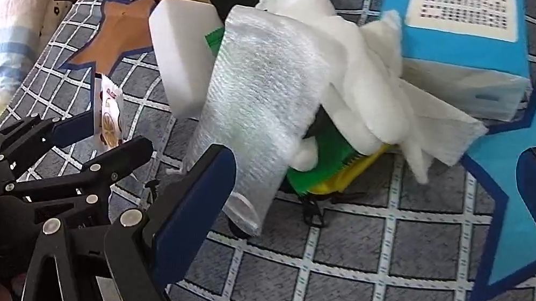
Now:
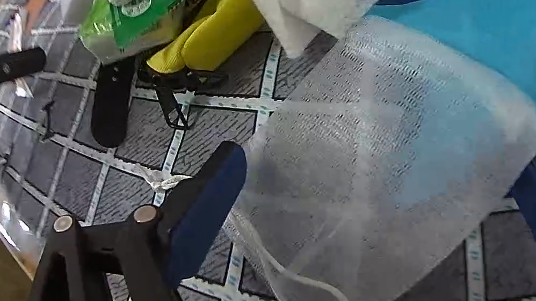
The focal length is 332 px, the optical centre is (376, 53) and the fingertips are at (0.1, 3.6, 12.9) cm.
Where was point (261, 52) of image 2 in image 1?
[386, 173]
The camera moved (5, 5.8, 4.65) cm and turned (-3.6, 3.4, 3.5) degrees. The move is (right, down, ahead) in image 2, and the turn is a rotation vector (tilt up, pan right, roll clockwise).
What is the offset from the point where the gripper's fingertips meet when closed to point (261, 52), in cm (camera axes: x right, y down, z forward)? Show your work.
Same point in image 1: (386, 173)
Lens distortion: small
Without the rotation = (386, 173) rotated by (3.6, -3.4, -3.5) degrees = (373, 150)
Disparity in x = 373 − 261 = 112 px
Pixels from centre = 373 − 376 = -3 px
Depth = (focal length × move right − pixels from centre × move ahead) ÷ disparity = (332 × 5 − (-3) × 4.65) ÷ 112 = (1660 − (-13.95)) ÷ 112 = 1673.95 ÷ 112 = 14.9 cm
Right of the camera ≈ -5.4 cm
Down from the camera ≈ 0.0 cm
From the fingertips = (right, down, depth) − fingertips = (-5.4, 0.0, 14.9) − (0.1, 3.6, 12.9) = (-5.5, -3.6, 2.0) cm
If I closed now, would that point be between the fingertips? no
